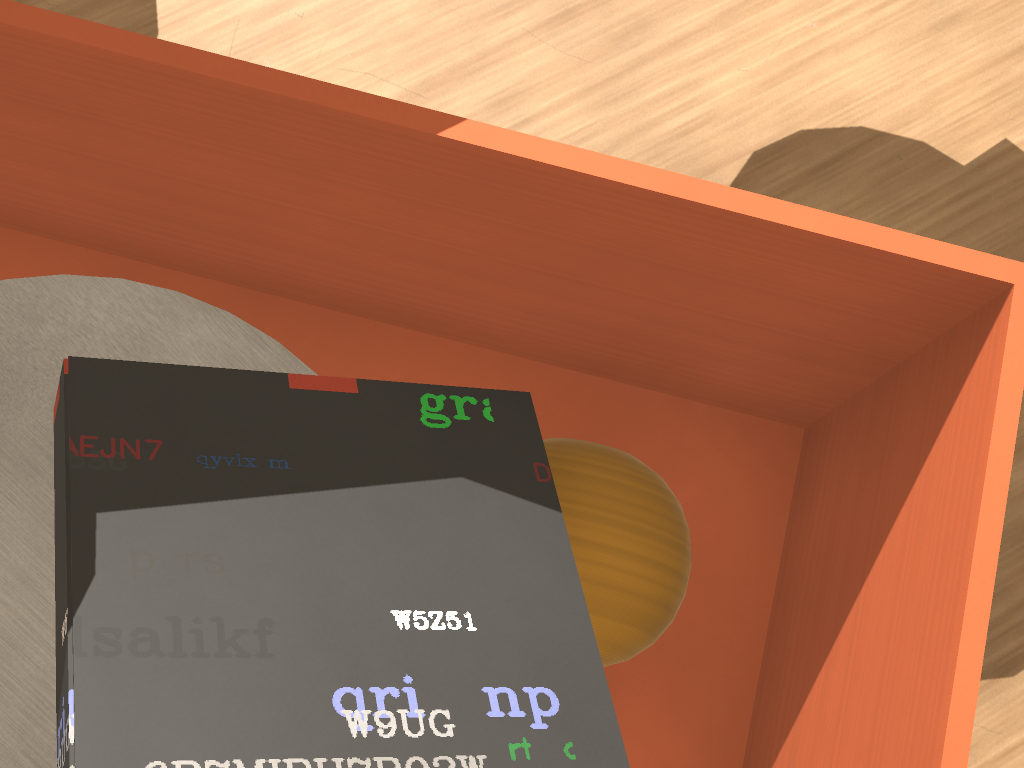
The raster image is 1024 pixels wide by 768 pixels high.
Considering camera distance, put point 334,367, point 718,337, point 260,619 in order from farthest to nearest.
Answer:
point 334,367 > point 718,337 > point 260,619

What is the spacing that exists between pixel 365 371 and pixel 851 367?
159mm

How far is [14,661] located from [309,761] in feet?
0.369

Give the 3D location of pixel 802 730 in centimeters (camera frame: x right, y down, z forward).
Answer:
(8.2, 9.8, 43.5)

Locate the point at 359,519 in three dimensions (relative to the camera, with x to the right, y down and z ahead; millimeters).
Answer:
(-38, 34, 385)

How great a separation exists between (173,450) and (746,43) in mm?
279

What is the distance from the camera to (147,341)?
0.440 meters

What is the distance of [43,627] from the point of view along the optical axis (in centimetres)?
41.1

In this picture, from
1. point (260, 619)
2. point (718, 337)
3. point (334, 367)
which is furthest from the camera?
point (334, 367)

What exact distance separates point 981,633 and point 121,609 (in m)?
0.191

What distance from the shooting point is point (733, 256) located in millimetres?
381

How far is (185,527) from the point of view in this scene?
14.38 inches

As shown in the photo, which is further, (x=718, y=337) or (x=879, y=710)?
(x=718, y=337)

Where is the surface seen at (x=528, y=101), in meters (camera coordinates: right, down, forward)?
(0.006, -0.099, 0.538)

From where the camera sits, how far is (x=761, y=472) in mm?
513

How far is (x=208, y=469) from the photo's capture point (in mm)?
379

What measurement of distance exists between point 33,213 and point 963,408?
28.8 cm

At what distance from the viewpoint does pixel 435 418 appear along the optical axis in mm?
417

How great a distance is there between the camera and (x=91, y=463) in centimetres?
36.9

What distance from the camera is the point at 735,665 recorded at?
1.632ft

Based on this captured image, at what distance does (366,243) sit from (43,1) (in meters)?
0.176

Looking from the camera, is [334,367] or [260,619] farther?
[334,367]

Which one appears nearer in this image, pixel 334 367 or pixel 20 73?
pixel 20 73
